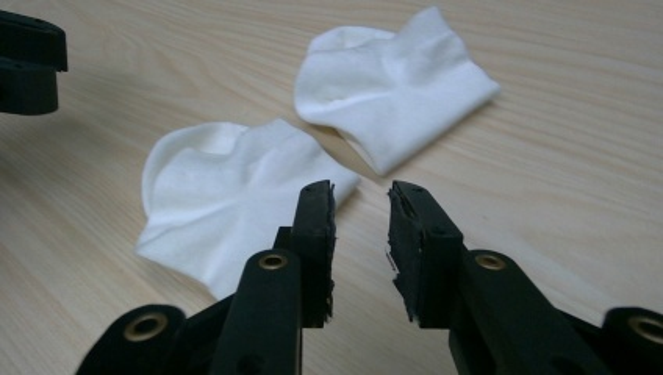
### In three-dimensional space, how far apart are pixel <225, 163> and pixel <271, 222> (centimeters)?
4.1

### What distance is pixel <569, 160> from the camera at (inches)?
6.3

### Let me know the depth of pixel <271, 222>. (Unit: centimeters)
15.0

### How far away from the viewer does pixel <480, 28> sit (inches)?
8.5

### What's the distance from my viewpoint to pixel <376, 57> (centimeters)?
18.2

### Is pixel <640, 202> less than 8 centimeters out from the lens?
No.

